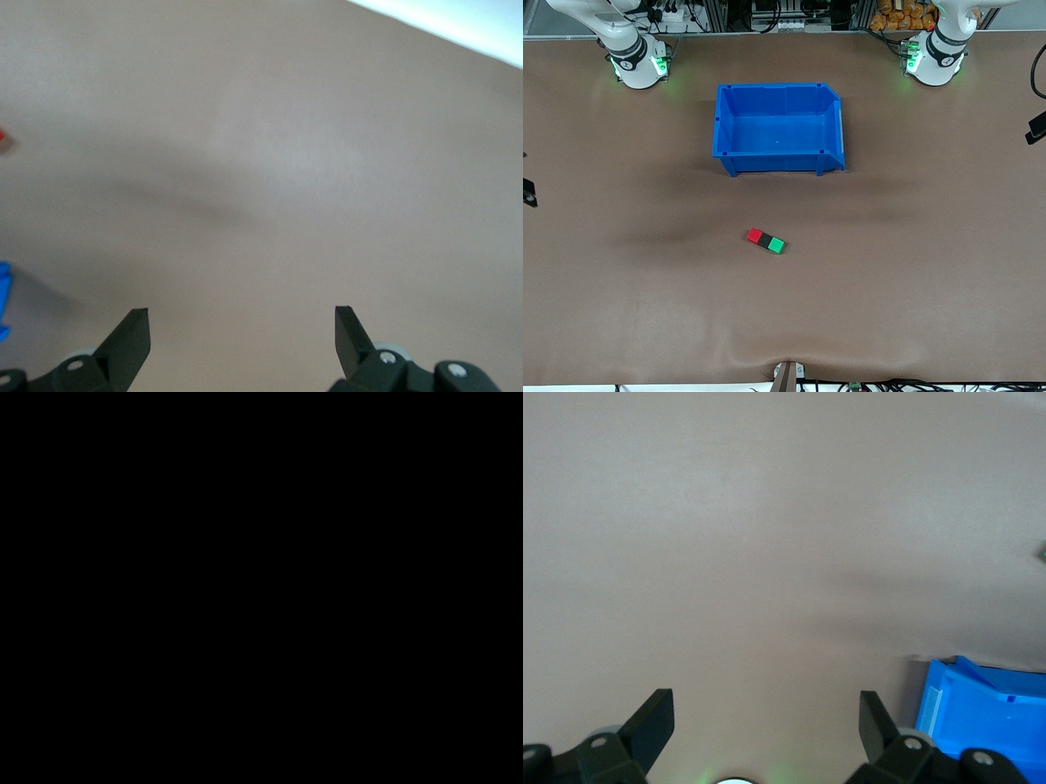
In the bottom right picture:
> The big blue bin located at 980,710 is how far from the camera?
65.2 cm
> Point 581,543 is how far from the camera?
58.8 cm
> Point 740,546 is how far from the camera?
59.1 cm
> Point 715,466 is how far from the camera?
56.3 cm
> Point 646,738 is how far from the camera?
12.2 cm
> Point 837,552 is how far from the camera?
59.4 cm
